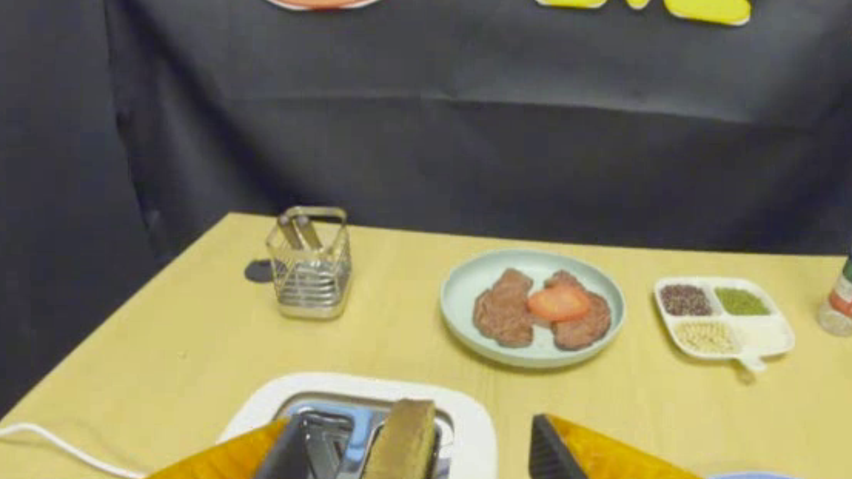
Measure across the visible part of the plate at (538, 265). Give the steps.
True size ≈ 19.9 cm
Edges: (441, 298), (623, 320)
Apparent size = sqrt((623 - 441)^2 + (320 - 298)^2) = 183 px
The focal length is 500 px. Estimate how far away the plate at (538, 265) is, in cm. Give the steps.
Distance from the camera = focal length * true size / apparent size = 500 * 19.9 / 183 = 54.4 cm
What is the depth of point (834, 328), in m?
0.442
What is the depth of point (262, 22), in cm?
70.3
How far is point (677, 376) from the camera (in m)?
0.419
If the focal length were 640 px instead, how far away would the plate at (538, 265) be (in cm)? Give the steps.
Distance from the camera = focal length * true size / apparent size = 640 * 19.9 / 183 = 69.6 cm
